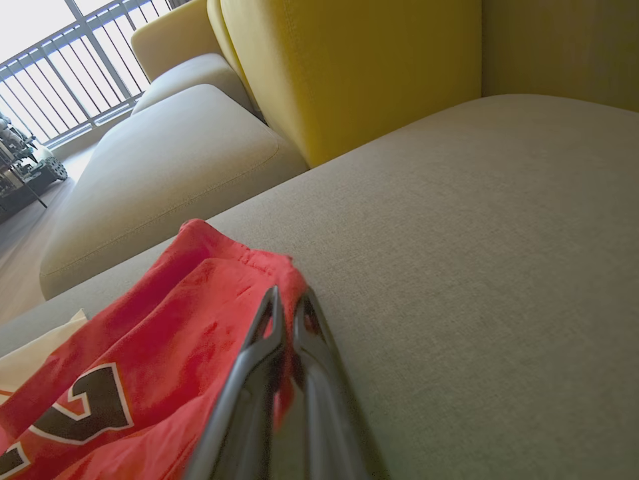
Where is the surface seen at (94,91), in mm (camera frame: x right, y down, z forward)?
(-2266, -1508, 3175)

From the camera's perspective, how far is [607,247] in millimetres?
209

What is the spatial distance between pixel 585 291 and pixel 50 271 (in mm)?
729

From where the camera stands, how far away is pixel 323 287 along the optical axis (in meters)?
0.237

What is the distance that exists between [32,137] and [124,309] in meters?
3.634

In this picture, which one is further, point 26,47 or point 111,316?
point 26,47

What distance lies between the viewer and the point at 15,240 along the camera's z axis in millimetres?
1761

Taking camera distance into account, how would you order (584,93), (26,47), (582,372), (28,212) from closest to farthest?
1. (582,372)
2. (584,93)
3. (28,212)
4. (26,47)

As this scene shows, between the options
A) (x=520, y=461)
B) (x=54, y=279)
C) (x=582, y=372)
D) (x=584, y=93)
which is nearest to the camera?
(x=520, y=461)

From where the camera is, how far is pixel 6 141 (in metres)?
2.186

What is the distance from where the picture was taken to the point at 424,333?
0.192 meters

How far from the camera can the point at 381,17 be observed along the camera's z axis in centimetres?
48.5

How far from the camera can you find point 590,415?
0.146 metres

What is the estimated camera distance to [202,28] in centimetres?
228.7

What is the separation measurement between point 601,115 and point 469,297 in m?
0.261

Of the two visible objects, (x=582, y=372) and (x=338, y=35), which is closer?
(x=582, y=372)

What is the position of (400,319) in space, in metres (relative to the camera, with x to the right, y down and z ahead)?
(0.049, 0.048, 0.203)

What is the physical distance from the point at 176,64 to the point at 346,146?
2391 millimetres

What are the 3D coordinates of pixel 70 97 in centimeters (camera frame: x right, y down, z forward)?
(-249.8, -144.5, 312.3)

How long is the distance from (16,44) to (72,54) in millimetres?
481

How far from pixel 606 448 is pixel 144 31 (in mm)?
2968

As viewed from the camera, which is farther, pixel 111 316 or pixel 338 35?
pixel 338 35

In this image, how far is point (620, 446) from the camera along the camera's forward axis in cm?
13.6
